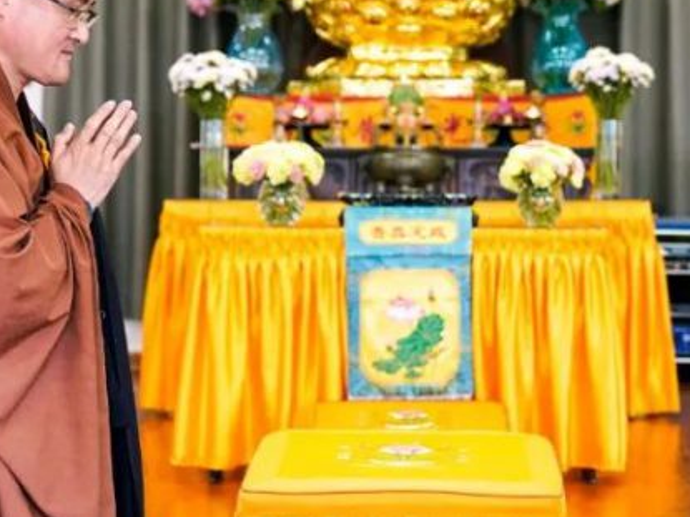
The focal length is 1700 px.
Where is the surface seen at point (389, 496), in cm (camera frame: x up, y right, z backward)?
(-50, 10, -362)

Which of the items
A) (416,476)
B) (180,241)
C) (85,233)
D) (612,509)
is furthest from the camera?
(180,241)

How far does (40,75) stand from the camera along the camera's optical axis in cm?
262

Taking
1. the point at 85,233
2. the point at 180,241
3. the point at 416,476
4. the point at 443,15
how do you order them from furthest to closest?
the point at 443,15 > the point at 180,241 > the point at 416,476 > the point at 85,233

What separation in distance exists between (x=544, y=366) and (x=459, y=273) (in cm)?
38

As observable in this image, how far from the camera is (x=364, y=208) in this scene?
500 cm

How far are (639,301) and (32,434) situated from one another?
3.64 meters

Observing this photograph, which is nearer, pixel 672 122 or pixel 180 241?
pixel 180 241

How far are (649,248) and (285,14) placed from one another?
2250mm

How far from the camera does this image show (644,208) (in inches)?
230

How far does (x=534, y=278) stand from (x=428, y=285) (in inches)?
12.6

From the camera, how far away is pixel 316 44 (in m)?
7.46

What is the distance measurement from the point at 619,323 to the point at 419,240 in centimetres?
75

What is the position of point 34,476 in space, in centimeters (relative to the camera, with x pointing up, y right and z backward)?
(-31, -45, -247)

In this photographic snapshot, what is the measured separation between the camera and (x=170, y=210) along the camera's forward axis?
578 centimetres

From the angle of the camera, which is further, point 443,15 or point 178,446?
point 443,15

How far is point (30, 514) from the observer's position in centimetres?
249

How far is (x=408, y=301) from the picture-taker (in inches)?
196

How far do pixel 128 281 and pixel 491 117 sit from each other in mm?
1851

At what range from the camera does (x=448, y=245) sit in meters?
4.98

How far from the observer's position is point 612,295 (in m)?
5.01

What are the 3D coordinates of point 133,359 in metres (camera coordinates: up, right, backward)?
(-0.46, -0.96, -7.77)

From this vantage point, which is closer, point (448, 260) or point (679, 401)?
point (448, 260)
